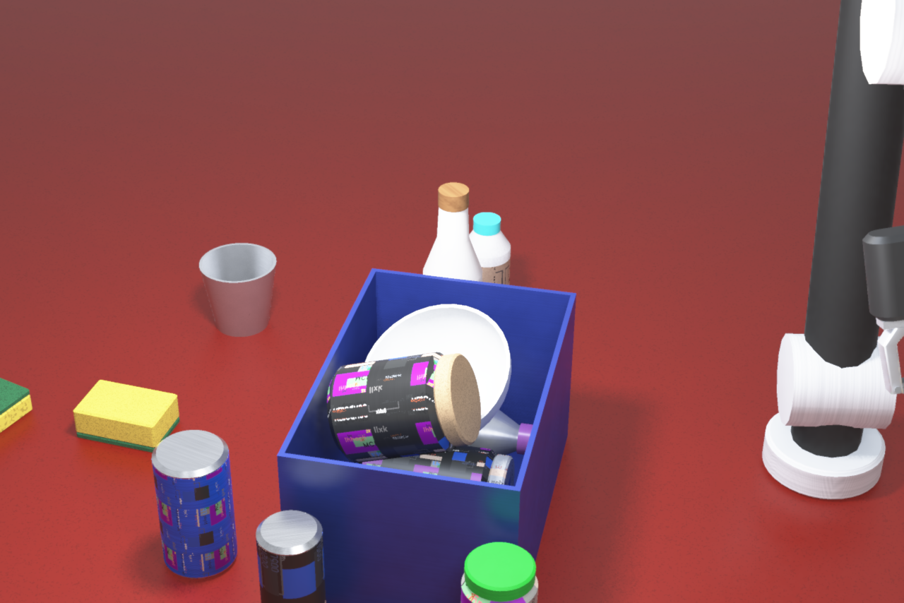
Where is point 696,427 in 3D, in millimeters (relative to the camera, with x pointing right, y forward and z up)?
(248, 1562, -128)

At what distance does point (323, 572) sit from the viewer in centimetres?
124.3

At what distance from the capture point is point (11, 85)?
2243 millimetres

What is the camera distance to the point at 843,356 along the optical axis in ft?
4.63

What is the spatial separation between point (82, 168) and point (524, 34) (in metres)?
0.76

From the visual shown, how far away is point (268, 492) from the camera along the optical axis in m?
1.47

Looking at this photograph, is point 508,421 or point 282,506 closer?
point 282,506

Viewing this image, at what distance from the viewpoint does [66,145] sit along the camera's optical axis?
2084 mm

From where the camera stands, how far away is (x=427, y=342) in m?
1.44

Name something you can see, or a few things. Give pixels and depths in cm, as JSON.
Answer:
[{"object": "jar", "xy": [404, 407], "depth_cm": 127.5}, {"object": "cup", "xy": [239, 298], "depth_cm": 165.7}]

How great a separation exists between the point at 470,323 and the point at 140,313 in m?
0.48

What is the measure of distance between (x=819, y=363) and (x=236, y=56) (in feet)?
3.99

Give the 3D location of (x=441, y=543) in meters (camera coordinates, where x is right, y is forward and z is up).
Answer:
(-0.009, 1.257, -0.198)

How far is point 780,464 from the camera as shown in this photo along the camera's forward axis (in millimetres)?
1474

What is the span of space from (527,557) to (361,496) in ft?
0.48

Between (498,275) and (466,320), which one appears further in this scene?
(498,275)

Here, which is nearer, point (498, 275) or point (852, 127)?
point (852, 127)

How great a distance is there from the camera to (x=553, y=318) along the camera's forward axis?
1.47 meters
